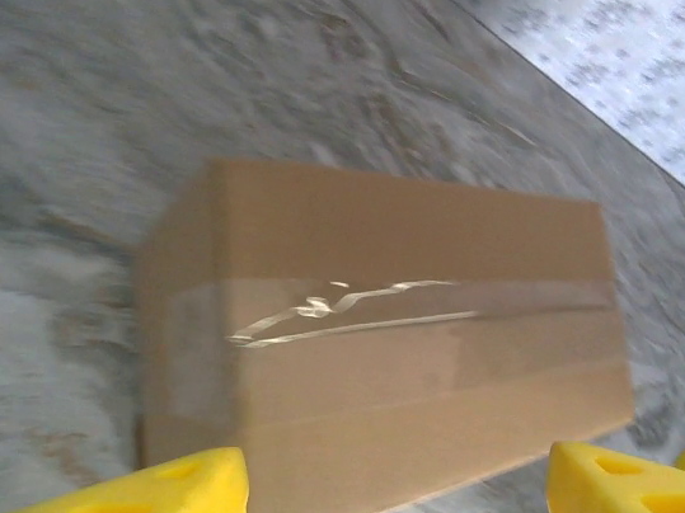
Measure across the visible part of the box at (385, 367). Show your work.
True size ≈ 12.9 cm
Edges: (379, 174), (390, 508)
Size in the image = √((390 − 379)² + (508 − 174)²) = 334 px
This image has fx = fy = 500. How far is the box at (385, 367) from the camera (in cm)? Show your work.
Depth = focal length × true size / size in the image = 500 × 12.9 / 334 = 19.3 cm
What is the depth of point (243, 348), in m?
0.159
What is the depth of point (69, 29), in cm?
30.2
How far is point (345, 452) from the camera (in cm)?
17.2
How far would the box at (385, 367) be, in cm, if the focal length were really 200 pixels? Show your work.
Depth = focal length × true size / size in the image = 200 × 12.9 / 334 = 7.7 cm
